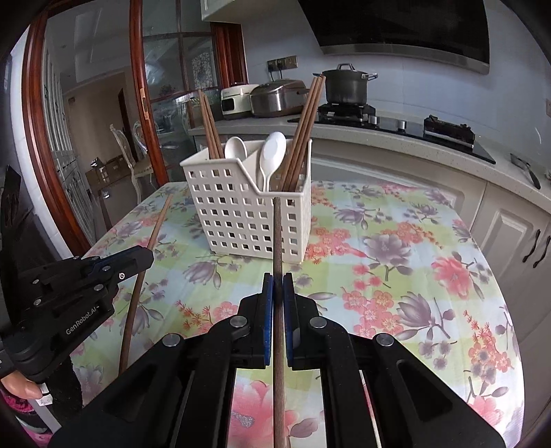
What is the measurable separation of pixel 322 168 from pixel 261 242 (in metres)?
0.578

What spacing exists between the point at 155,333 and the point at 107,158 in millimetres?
6203

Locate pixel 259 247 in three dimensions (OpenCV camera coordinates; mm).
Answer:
(-22, 31, 289)

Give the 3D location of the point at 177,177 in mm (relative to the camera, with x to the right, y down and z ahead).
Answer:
(-739, -354, 1462)

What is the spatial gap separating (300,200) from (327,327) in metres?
0.166

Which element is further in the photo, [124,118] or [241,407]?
[124,118]

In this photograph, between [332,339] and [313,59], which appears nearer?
[332,339]

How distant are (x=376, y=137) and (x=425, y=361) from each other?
587 mm

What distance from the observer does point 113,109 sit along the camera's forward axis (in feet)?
12.402

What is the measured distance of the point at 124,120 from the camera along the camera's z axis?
4.080 metres

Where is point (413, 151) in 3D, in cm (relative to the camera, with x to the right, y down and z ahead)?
(38.8, -20.7, 48.8)

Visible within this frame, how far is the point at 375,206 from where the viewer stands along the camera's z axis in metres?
0.395

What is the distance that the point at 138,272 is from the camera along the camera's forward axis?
14.9 cm

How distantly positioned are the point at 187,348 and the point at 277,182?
0.775 feet

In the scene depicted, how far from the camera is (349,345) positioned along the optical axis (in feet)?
0.210

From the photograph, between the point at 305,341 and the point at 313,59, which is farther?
the point at 313,59

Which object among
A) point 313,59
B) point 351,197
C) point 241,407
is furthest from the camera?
point 313,59

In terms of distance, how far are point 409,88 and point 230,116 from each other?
108.6 centimetres

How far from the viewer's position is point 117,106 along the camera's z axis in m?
3.846

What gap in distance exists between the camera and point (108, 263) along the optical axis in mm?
122

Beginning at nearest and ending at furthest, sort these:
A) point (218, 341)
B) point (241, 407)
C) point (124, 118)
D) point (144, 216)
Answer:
point (218, 341)
point (241, 407)
point (144, 216)
point (124, 118)

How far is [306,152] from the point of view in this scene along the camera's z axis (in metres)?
0.262

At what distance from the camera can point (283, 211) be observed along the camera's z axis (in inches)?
9.49
